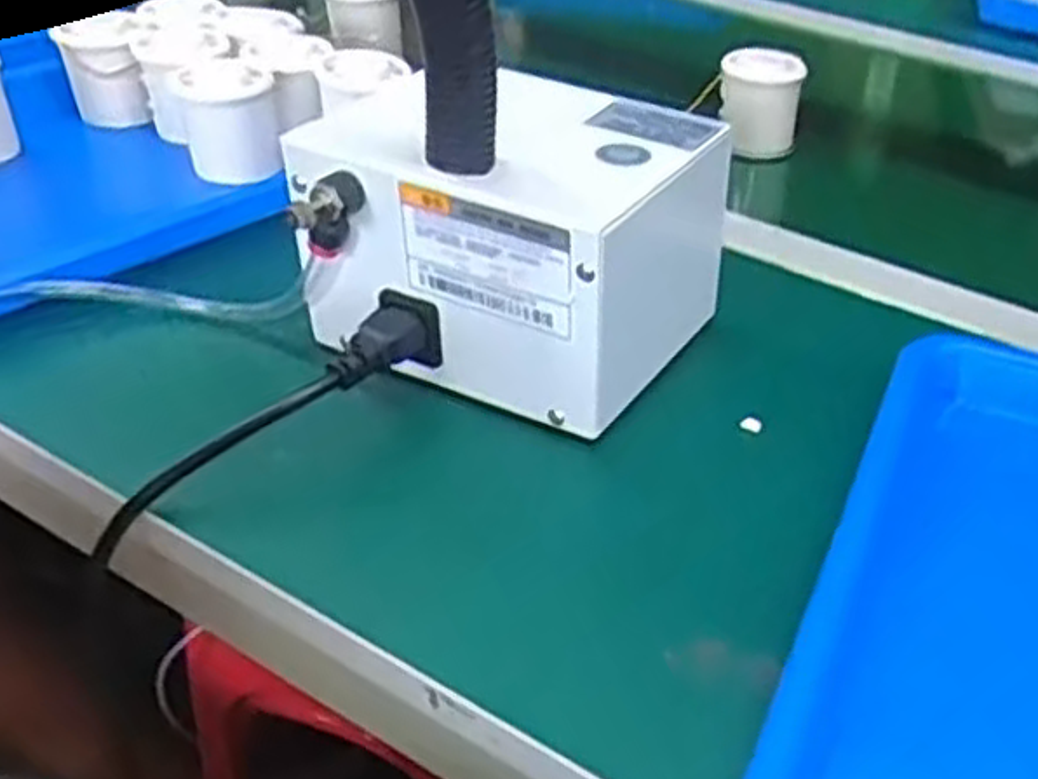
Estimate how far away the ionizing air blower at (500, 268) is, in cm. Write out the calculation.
Edges: (283, 167), (732, 167)
Actual span ≈ 21.2 cm
Span in the image = 732 - 283 = 449 px
Focal length ≈ 1080 px
Depth = focal length · actual span / span in the image = 1080 · 21.2 / 449 = 51.0 cm
